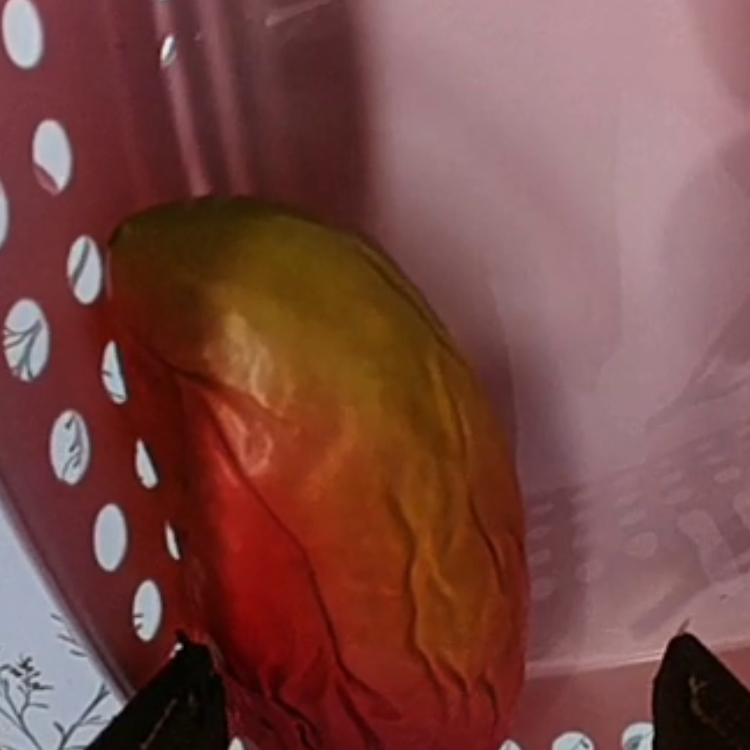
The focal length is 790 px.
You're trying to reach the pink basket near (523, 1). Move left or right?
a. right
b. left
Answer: a. right
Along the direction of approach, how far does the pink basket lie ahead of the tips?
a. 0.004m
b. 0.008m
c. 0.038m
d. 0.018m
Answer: c. 0.038m
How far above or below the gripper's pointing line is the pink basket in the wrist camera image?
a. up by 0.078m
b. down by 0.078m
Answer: a. up by 0.078m
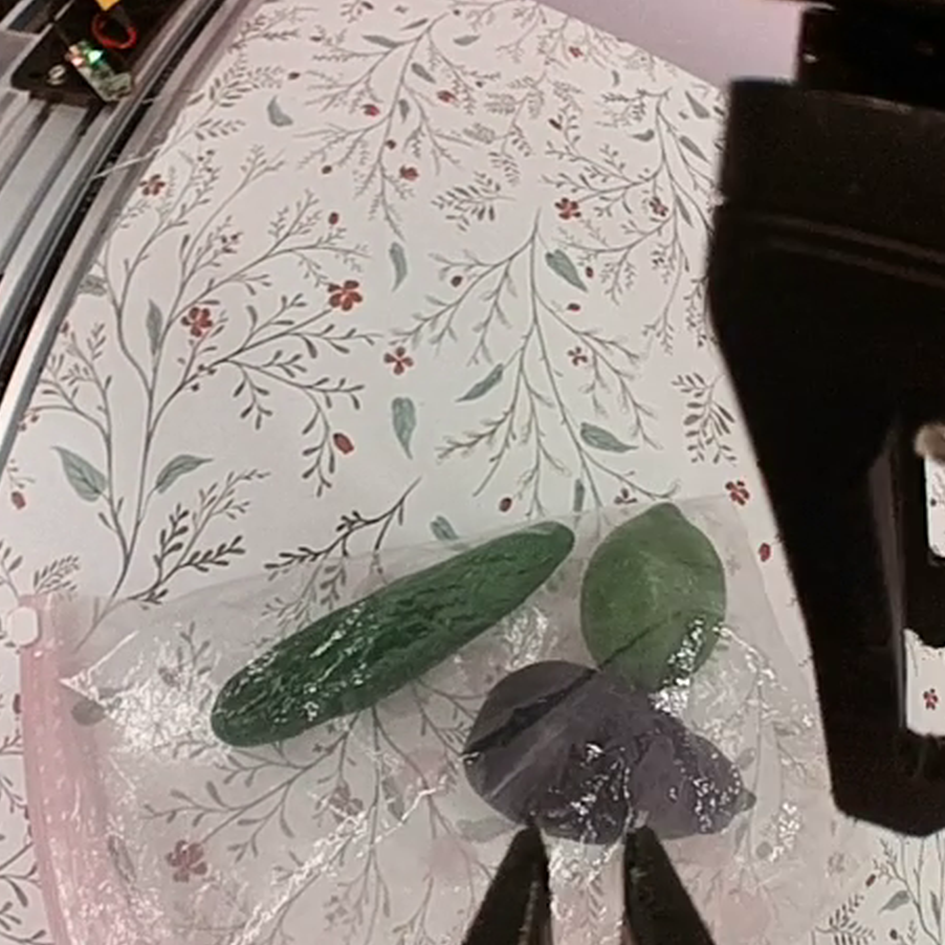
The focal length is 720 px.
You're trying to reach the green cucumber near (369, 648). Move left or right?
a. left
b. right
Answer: a. left
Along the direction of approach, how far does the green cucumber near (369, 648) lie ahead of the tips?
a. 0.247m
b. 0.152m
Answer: b. 0.152m
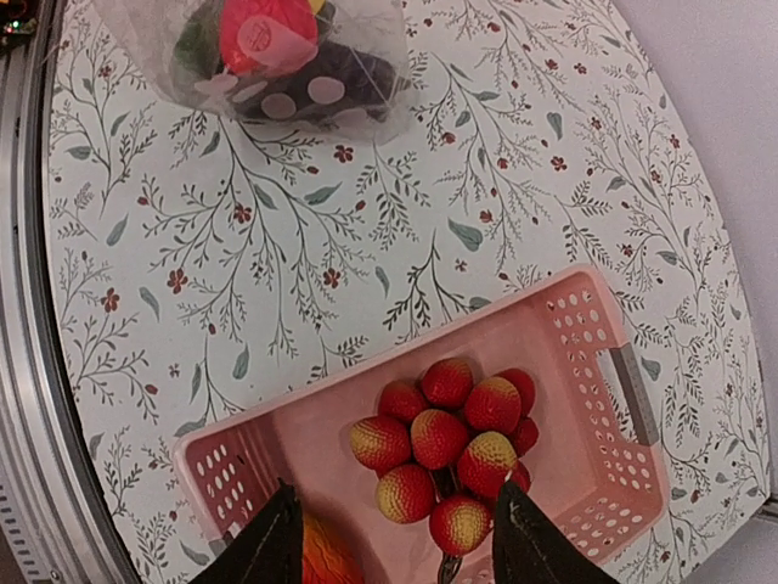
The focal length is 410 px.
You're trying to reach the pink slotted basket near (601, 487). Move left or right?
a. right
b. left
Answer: a. right
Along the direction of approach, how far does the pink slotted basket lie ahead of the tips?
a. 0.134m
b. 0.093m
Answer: a. 0.134m
